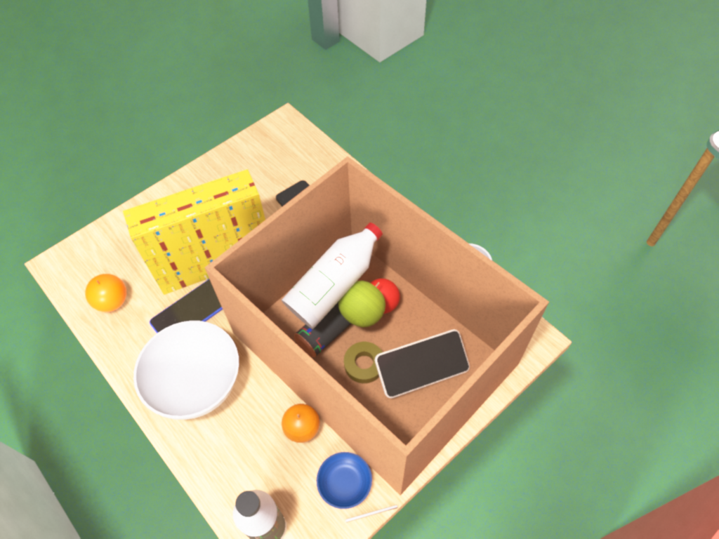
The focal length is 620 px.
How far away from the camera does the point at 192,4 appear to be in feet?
8.836

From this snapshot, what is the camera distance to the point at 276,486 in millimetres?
968

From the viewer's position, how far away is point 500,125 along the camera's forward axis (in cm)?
227.5

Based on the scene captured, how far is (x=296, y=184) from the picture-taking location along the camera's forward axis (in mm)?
1276

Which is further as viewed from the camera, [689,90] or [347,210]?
[689,90]

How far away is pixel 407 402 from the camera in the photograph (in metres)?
1.032

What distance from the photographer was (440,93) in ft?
7.778

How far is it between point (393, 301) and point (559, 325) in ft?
3.080

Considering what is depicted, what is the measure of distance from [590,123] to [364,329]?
5.146 ft

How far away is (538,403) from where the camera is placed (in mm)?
1719

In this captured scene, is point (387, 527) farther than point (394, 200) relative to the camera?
Yes

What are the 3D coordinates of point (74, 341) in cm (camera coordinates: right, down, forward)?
(-84.6, 21.3, 185.1)

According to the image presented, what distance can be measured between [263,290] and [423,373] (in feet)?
1.007

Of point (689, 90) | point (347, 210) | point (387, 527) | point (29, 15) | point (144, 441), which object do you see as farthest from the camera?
point (29, 15)

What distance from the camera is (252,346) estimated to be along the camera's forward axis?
3.460ft

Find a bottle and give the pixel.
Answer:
(258, 516)

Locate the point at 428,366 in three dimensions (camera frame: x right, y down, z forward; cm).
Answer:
(11.5, 16.1, 103.7)

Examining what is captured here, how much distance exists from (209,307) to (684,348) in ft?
4.552
